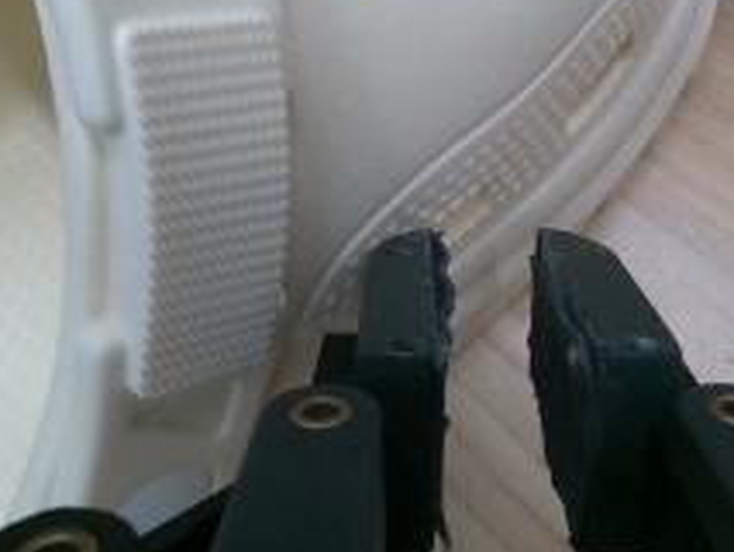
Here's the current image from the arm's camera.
So is the strap at (x=208, y=188) further from the camera than 17 centimetres, would you say? Yes or no?
=> no
Calculate the distance from the strap at (x=208, y=188) to the point at (x=497, y=284).
=> 6.5 centimetres
What's the camera's distance to the point at (x=146, y=156)?
=> 6.3 centimetres
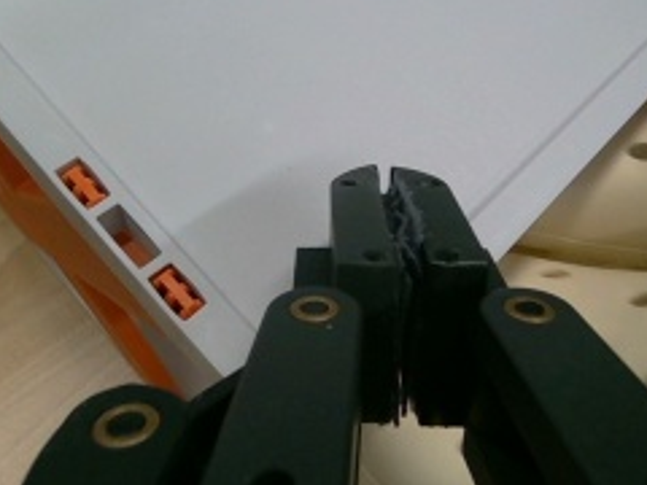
So is the point at (x=211, y=408) further from the camera than 4.6 centimetres, would you say? Yes or no?
=> yes
Calculate the distance from the lid at (x=295, y=60) to the point at (x=378, y=181).
=> 4.4 centimetres
What's the camera's distance to the lid at (x=295, y=60)?
=> 12.6 centimetres
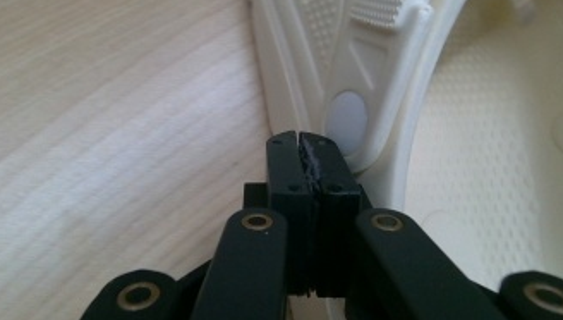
So is the point at (x=57, y=260) further from the camera than 20 centimetres, would you say? Yes or no?
=> no
Calculate the distance from the dotted footbed at (x=490, y=166) to the strap rivet at (x=345, y=121).
=> 10.0 centimetres
What's the camera's distance to the point at (x=268, y=117)?
=> 14.6 centimetres
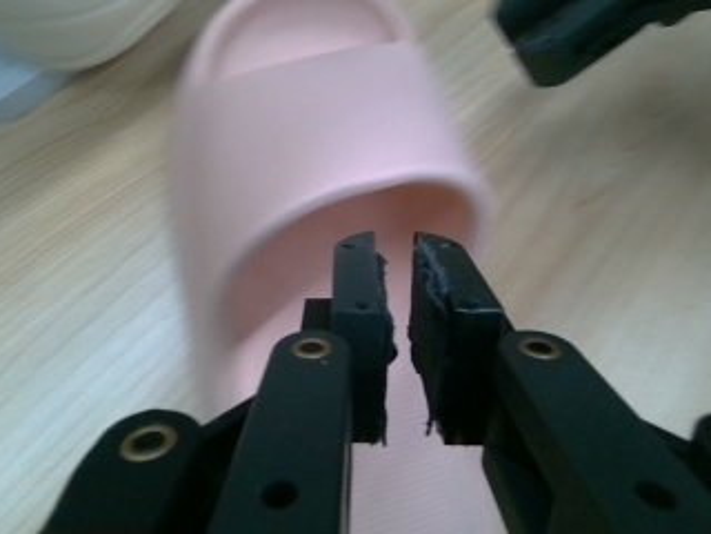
So is the point at (x=512, y=279) further from the camera than 30 centimetres, would you say? Yes or no?
=> no
Calculate the distance from the point at (x=538, y=30) to the point at (x=625, y=139).
=> 11.5 centimetres
What's the camera's distance to the point at (x=192, y=27)?
=> 22.2 centimetres
